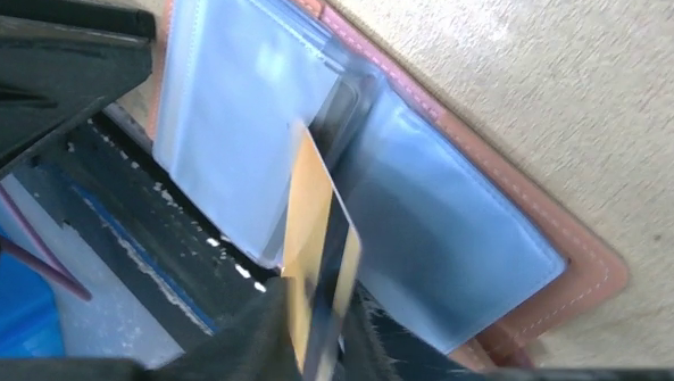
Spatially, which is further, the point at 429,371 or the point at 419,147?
the point at 419,147

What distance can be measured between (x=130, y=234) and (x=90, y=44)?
147 mm

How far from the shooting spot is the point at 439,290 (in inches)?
5.49

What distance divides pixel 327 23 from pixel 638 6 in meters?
0.073

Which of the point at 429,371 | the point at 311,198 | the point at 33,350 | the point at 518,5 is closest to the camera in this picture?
the point at 429,371

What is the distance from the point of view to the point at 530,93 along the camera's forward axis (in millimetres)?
113

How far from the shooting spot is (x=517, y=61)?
11.2 cm

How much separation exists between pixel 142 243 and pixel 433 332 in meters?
0.189

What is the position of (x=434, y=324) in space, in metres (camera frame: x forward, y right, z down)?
(0.146, 0.029, 0.040)

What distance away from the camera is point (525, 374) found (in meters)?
0.033

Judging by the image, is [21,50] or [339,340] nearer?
[339,340]

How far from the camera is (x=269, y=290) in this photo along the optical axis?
4.92 inches

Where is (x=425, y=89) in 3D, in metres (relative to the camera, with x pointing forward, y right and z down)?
(0.129, 0.023, -0.026)

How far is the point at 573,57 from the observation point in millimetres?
104

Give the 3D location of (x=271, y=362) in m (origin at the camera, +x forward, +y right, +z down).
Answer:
(0.080, -0.011, 0.028)

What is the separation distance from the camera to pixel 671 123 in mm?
99

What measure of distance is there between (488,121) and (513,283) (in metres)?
0.041

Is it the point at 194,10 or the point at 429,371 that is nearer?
the point at 429,371

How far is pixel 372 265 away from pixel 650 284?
2.83 inches

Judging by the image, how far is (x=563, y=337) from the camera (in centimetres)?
13.5

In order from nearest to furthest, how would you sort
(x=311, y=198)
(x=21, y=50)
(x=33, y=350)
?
(x=311, y=198)
(x=21, y=50)
(x=33, y=350)

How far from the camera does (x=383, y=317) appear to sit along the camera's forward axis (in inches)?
4.14

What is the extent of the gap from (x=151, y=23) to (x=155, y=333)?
210mm
